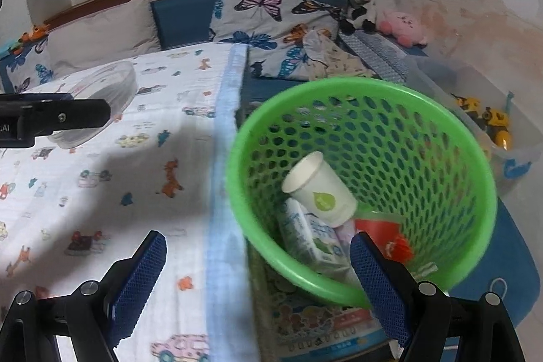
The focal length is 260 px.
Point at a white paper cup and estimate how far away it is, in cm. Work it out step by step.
Position in the image: (310, 182)
Opposite edges: (306, 208), (338, 176)
Span in the image = sqrt((338 - 306)^2 + (208 - 176)^2) = 45 px
True span: about 5.3 cm
Depth = focal length * true span / span in the image = 260 * 5.3 / 45 = 30.6 cm
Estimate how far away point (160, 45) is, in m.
1.153
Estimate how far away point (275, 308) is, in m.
0.377
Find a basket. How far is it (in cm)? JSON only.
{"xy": [402, 153], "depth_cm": 32.5}
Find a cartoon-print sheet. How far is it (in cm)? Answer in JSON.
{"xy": [62, 214], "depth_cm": 22.7}
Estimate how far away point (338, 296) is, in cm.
15.0
